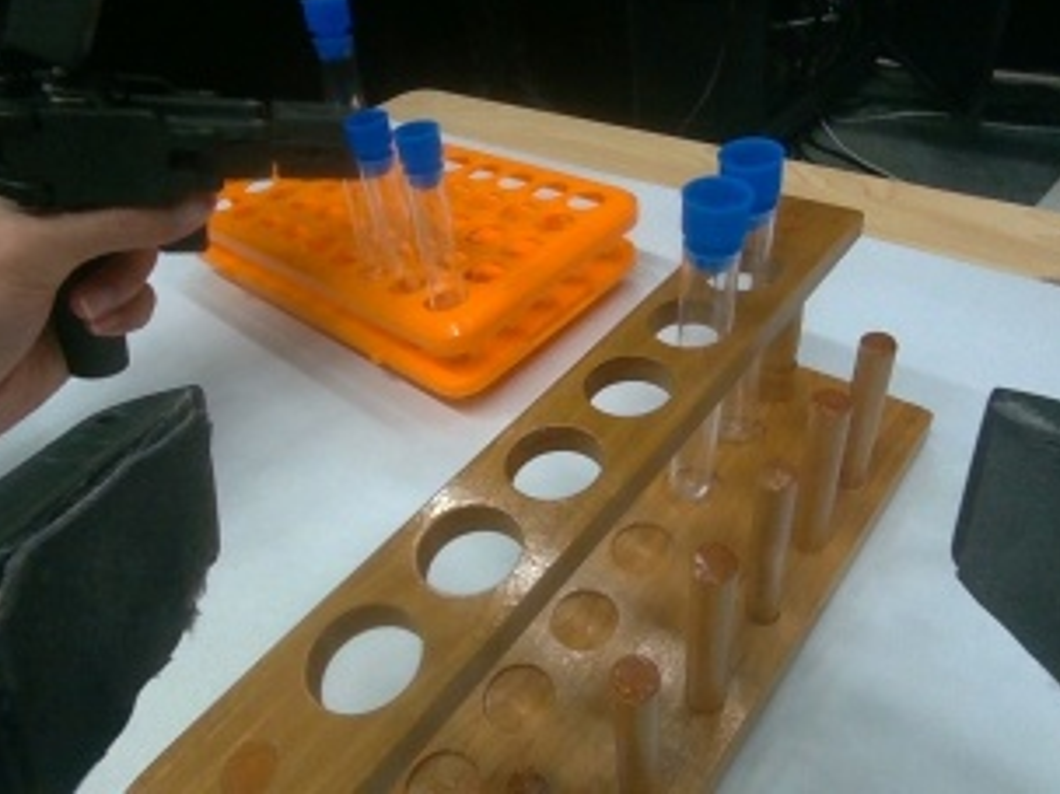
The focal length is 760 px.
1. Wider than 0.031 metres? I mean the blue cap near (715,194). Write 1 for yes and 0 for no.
0
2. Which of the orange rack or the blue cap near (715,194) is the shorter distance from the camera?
The blue cap
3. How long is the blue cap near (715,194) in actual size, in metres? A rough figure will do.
0.02 metres
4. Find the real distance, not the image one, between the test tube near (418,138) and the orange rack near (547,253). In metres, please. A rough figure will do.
0.08 metres
